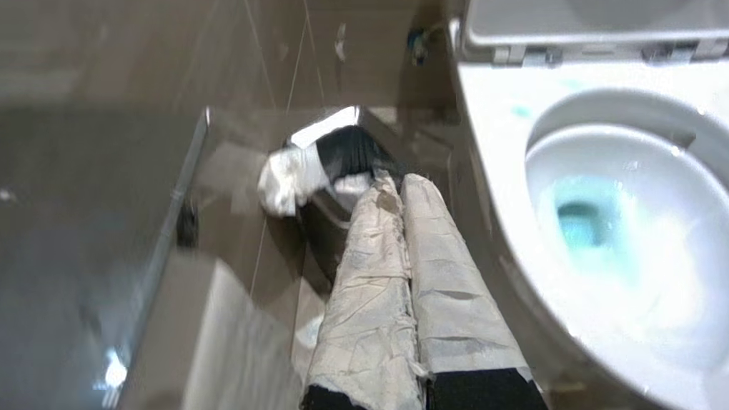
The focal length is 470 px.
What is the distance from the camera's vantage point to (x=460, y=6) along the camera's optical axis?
0.688 meters

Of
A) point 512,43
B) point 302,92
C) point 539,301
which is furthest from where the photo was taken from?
point 302,92

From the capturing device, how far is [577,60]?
653 millimetres

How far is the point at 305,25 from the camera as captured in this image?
100.6 centimetres

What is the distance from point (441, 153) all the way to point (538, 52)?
492mm

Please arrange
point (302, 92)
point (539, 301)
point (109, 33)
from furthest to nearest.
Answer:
point (302, 92) > point (539, 301) > point (109, 33)

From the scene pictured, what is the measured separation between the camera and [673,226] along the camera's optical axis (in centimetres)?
64.7

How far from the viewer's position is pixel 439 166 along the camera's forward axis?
1110 mm

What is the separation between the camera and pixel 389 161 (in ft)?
2.544

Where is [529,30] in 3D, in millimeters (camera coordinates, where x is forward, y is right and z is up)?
(619, 215, 229)

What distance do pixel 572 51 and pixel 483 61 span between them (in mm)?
118

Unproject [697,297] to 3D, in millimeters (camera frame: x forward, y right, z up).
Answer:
(576, 411, -115)

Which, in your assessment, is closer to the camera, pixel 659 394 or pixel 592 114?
pixel 659 394

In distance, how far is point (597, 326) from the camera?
0.451 meters

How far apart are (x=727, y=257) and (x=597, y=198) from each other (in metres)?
0.190

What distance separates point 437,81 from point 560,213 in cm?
52.6

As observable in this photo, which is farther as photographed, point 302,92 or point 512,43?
point 302,92

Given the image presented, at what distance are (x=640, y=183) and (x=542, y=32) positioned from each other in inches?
10.63

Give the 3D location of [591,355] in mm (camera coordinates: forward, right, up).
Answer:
(436, 213, -142)

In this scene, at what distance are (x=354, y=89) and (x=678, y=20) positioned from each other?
0.720 meters

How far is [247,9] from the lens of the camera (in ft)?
2.030

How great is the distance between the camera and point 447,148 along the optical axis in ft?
3.729
